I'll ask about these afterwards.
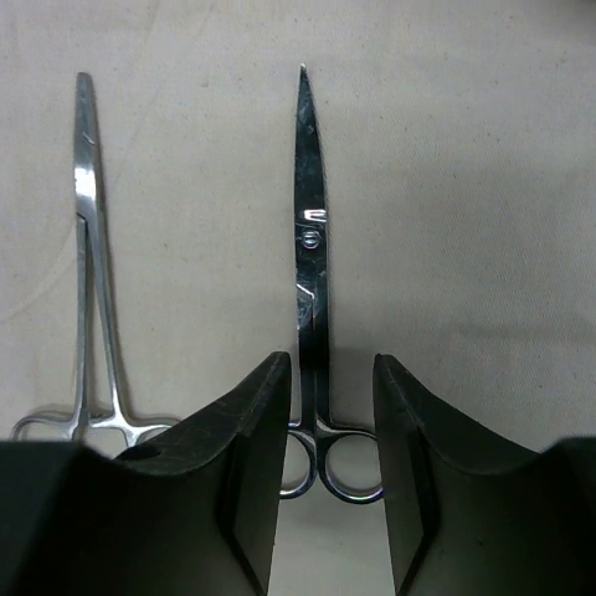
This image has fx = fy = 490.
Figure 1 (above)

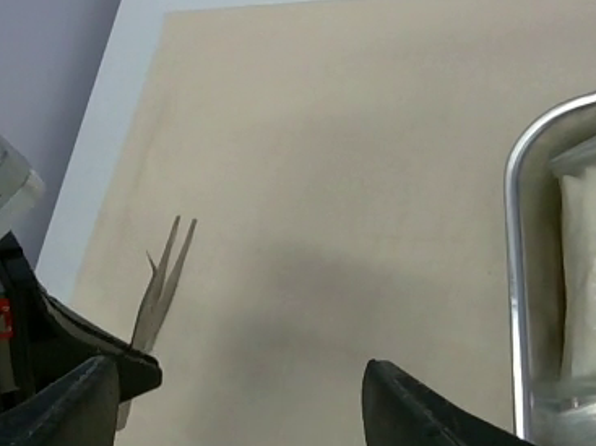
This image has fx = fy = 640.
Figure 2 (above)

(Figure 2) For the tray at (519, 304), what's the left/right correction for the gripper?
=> Right by 0.109 m
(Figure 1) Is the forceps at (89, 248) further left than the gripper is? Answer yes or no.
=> Yes
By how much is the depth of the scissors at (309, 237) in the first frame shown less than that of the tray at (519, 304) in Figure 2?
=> 0.096 m
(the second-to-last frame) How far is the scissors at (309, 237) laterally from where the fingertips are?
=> Left by 0.004 m
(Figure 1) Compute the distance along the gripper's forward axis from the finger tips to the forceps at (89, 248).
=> 0.032 m
